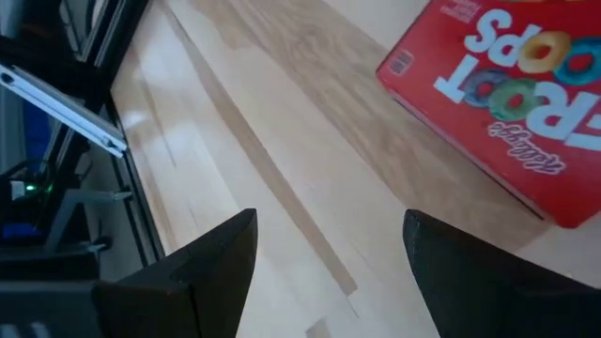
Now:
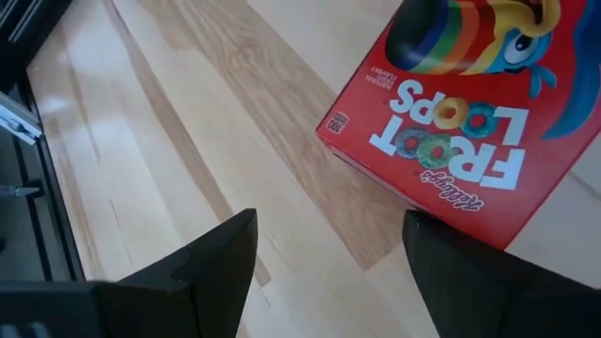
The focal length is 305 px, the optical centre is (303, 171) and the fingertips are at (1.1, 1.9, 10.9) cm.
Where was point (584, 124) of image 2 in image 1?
out of view
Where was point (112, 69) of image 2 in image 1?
[179, 79]
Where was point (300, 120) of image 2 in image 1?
[375, 108]
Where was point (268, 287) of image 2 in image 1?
[354, 296]
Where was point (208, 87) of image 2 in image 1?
[272, 84]
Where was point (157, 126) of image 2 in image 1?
[225, 130]
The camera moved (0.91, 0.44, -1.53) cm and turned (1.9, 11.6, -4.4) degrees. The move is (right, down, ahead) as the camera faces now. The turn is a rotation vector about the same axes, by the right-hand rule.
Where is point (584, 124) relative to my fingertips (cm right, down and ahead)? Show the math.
In image 1: out of view, so can't triangulate
Depth ≈ 7.3 cm
Right of the camera ≈ 6.9 cm
Down from the camera ≈ -1.1 cm
Offset = (right, down, depth) - fingertips = (6.9, -1.1, 7.3) - (1.1, 1.9, 10.9) = (5.8, -3.0, -3.6) cm
Would the fingertips close on that exact spot? no
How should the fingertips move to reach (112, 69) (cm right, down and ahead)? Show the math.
In image 1: (179, 79)
Lens distortion: small
Without the rotation = (179, 79) rotated by (-1.9, -11.6, 4.4) degrees = (110, 68)
Parallax in x = 110 - 112 = -2 px, too small to triangulate
Depth ≈ 27.3 cm
Right of the camera ≈ -17.3 cm
Down from the camera ≈ -9.3 cm
Offset = (right, down, depth) - fingertips = (-17.3, -9.3, 27.3) - (1.1, 1.9, 10.9) = (-18.4, -11.2, 16.4) cm
Would the fingertips close on that exact spot? no
